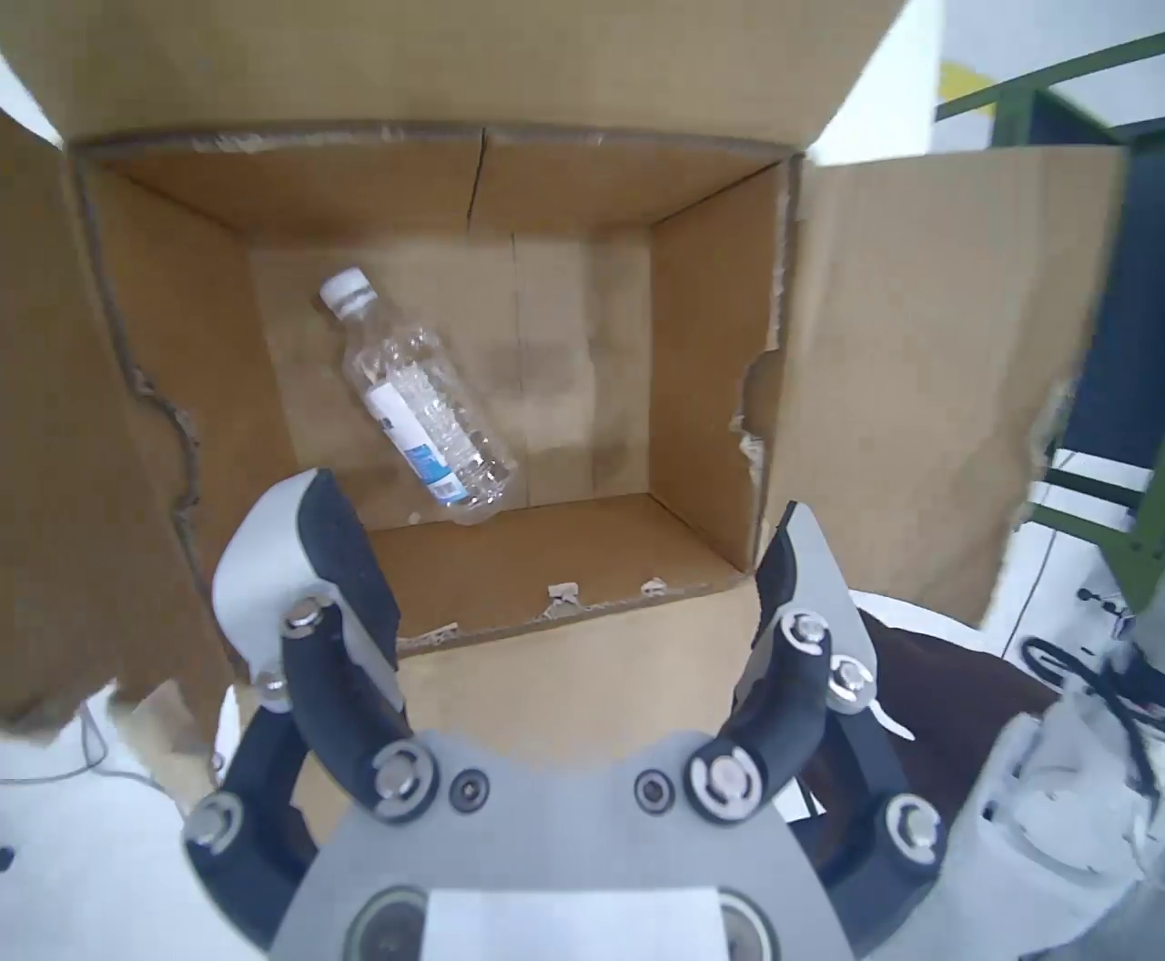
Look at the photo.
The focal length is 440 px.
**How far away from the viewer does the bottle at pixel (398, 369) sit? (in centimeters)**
Approx. 28.9 cm

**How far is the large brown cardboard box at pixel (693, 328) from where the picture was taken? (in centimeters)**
Approx. 30.2 cm

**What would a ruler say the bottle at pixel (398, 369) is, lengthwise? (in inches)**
Approx. 7.4 in

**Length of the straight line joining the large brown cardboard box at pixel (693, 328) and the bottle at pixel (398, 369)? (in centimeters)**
Approx. 20.5 cm

